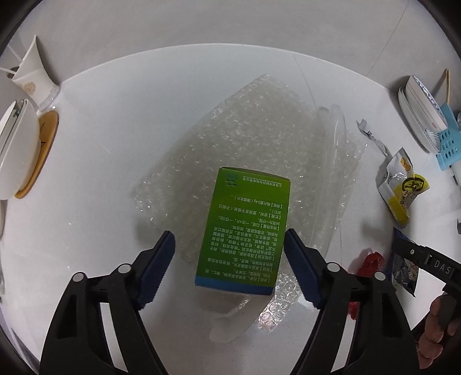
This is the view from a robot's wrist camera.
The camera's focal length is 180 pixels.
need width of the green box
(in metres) 0.046 m
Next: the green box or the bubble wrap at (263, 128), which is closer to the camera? the green box
